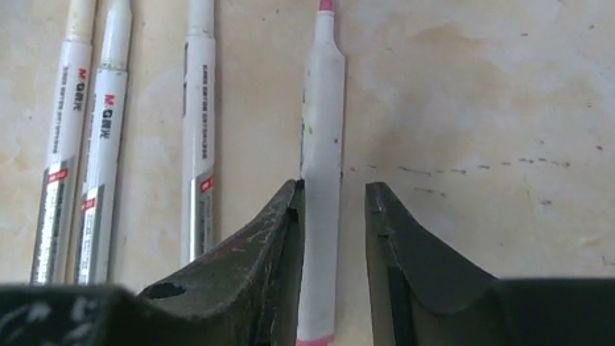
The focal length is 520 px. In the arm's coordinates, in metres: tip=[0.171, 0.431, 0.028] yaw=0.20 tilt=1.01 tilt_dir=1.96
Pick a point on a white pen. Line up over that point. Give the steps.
White pen: pixel (75, 54)
Spot straight below the gripper: (346, 197)
Error right in the image ≈ -0.097 m
Error up in the image ≈ 0.048 m
Image right, in the arm's axes = (cos(yaw), sin(yaw)) = (cos(0.20), sin(0.20)) = (0.980, 0.199)
Image up, in the arm's axes = (-sin(yaw), cos(yaw)) = (-0.199, 0.980)
Move = error right × image right + error up × image up = -0.097 × (0.980, 0.199) + 0.048 × (-0.199, 0.980) = (-0.105, 0.028) m
New position = tip + move = (0.171, 0.431) + (-0.105, 0.028) = (0.066, 0.459) m
Distance to move = √((-0.105)² + 0.028²) = 0.109 m
Lined up already (within 0.02 m)? 0.109 ≥ 0.02, so no
